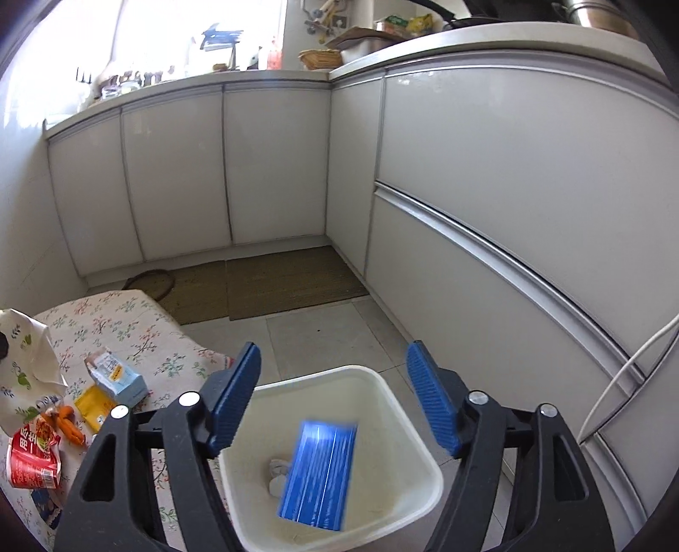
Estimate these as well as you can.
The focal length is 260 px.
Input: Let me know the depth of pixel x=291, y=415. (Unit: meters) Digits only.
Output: 0.343
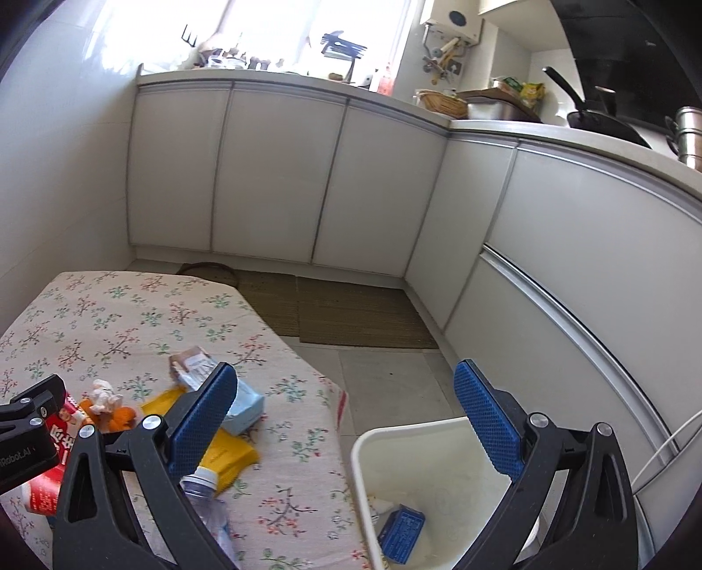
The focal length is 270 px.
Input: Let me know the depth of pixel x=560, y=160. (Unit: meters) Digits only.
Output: 0.406
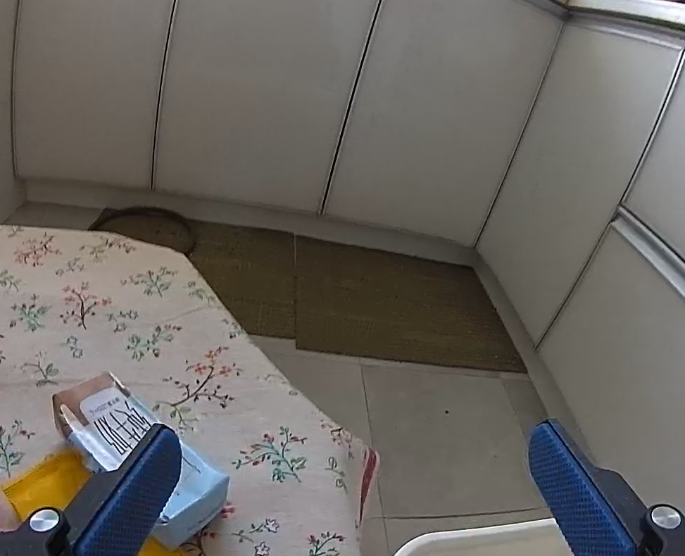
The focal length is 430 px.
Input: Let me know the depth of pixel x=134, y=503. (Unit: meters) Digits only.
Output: 0.075
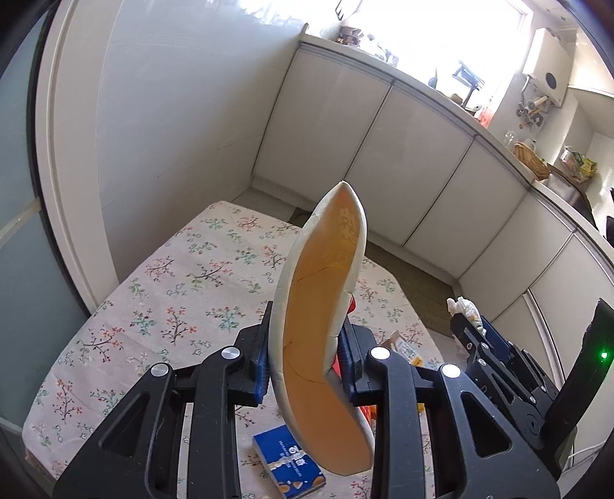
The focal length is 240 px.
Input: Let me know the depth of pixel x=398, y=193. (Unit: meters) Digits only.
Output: 0.946
